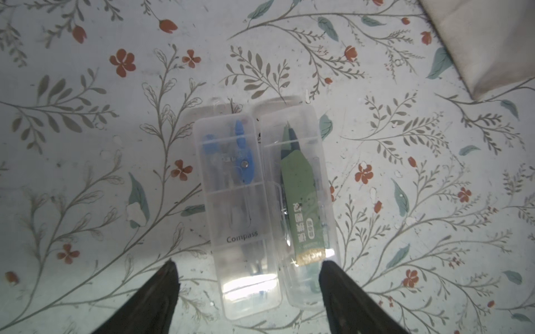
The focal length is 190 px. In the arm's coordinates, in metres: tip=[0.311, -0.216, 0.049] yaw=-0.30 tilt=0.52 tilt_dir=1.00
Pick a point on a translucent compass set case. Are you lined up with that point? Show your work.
Translucent compass set case: at (270, 216)
Spot straight below the gripper: (248, 247)
Gap right in the image ≈ 0.014 m
Gap up in the image ≈ 0.019 m
Image right, in the arm's axes = (cos(yaw), sin(yaw)) = (cos(-0.30), sin(-0.30)) = (0.955, -0.296)
Image up, in the arm's axes = (-sin(yaw), cos(yaw)) = (0.296, 0.955)
Move = gap right × image right + gap up × image up = 0.014 × (0.955, -0.296) + 0.019 × (0.296, 0.955) = (0.019, 0.014) m
New position = tip + move = (0.311, -0.216) + (0.019, 0.014) = (0.330, -0.202) m
Length of the move = √(0.019² + 0.014²) = 0.024 m
Lined up (within 0.02 m)? 0.024 ≥ 0.02, so no
